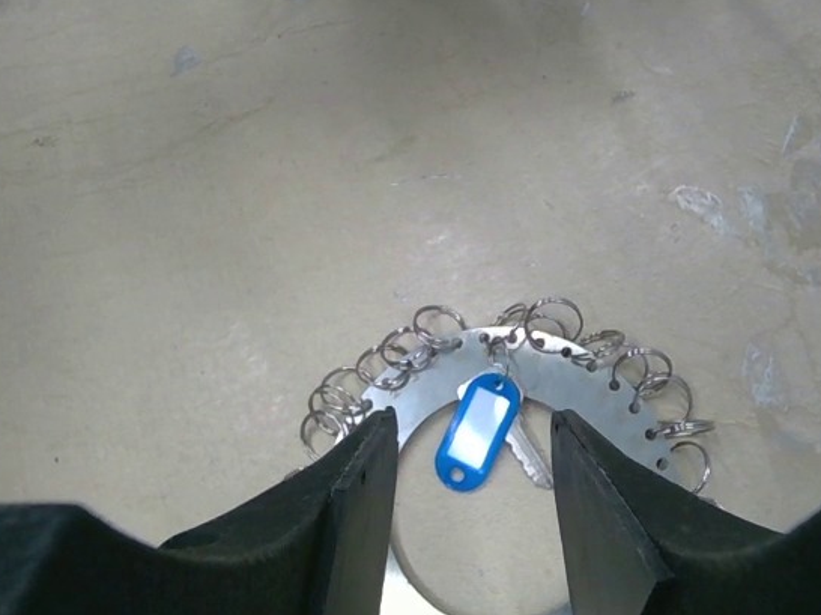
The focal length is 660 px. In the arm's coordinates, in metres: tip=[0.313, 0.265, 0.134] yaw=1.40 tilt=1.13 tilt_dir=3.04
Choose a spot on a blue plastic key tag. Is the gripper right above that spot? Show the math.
Blue plastic key tag: pixel (486, 411)
Spot straight below the gripper: (519, 446)
Gap right in the image ≈ -0.012 m
Gap up in the image ≈ 0.013 m
Image right, in the arm's axes = (cos(yaw), sin(yaw)) = (cos(1.40), sin(1.40)) = (0.170, 0.985)
Image up, in the arm's axes = (-sin(yaw), cos(yaw)) = (-0.985, 0.170)
Move = gap right × image right + gap up × image up = -0.012 × (0.170, 0.985) + 0.013 × (-0.985, 0.170) = (-0.015, -0.010) m
Goal = tip + move = (0.313, 0.265) + (-0.015, -0.010) = (0.298, 0.255) m
Length of the move = √((-0.015)² + (-0.010)²) = 0.018 m
Lined up (within 0.02 m)? 0.018 < 0.02, so yes
